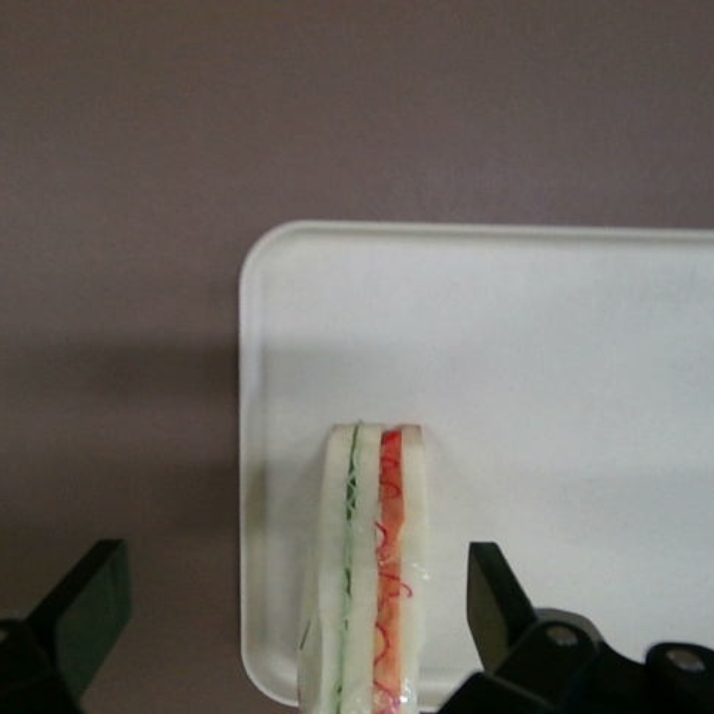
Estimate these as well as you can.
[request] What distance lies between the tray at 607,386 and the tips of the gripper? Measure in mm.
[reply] That's about 210 mm.
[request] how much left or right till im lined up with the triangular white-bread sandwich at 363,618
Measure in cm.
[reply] That's 2.0 cm to the right.
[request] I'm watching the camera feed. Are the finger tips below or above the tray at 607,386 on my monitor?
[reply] The finger tips appear below the tray at 607,386 in the picture.
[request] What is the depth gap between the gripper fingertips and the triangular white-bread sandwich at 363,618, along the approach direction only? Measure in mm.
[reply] Roughly 67 mm.
